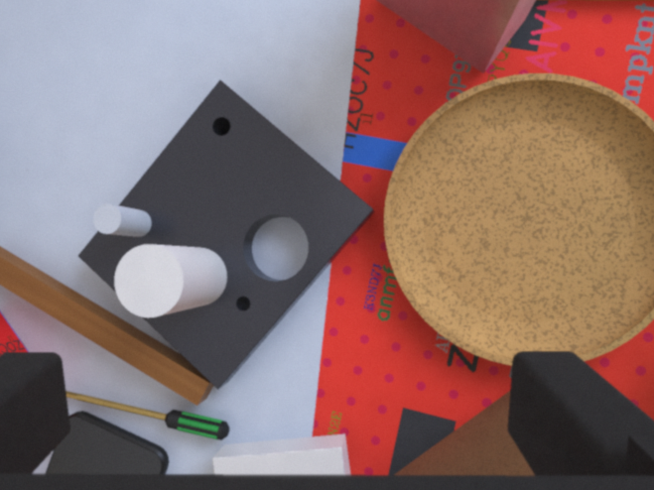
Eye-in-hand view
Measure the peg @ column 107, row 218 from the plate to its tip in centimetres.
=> 3.4
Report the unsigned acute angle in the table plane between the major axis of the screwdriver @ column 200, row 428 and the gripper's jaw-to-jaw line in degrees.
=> 10
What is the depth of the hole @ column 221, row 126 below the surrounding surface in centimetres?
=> 1.5
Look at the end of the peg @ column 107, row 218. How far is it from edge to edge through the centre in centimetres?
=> 1.6
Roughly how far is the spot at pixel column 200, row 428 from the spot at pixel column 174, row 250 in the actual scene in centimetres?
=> 12.3
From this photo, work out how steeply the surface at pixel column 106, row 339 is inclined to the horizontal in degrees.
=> 0
